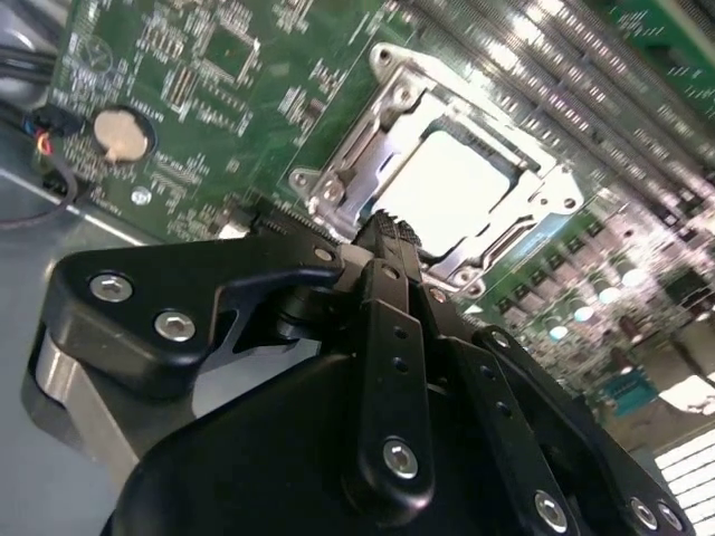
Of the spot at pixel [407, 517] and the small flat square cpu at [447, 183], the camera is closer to the spot at pixel [407, 517].
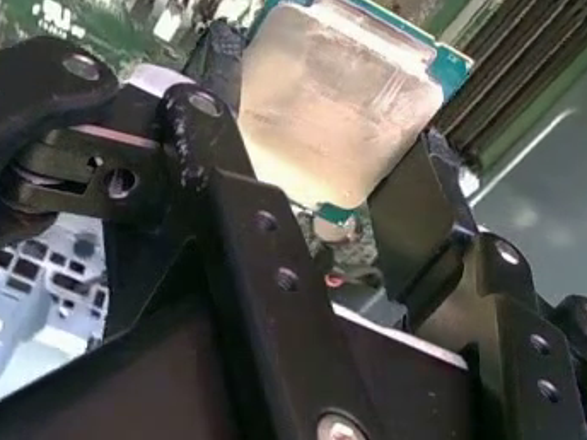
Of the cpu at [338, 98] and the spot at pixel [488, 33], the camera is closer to the cpu at [338, 98].
